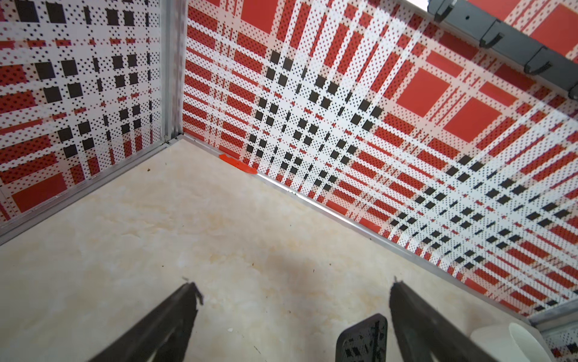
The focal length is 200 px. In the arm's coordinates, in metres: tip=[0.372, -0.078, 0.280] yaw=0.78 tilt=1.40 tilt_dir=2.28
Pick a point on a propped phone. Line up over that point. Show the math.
Propped phone: at (363, 336)
Where the gripper would land: below the picture
Error right in the picture ~ 0.119 m
Error up in the picture ~ 0.026 m
Picture right, in the arm's axes = (cos(yaw), sin(yaw)) = (cos(0.78), sin(0.78)) = (0.711, 0.703)
Picture up, in the arm's axes = (-sin(yaw), cos(yaw)) = (-0.703, 0.711)
Move = error right * picture right + error up * picture up = 0.119 * (0.711, 0.703) + 0.026 * (-0.703, 0.711) = (0.066, 0.102) m
New position = tip + move = (0.372, -0.078) + (0.066, 0.102) = (0.438, 0.024) m
Length of the move = sqrt(0.066**2 + 0.102**2) = 0.121 m
Already lined up (within 0.02 m)? 0.121 >= 0.02, so no
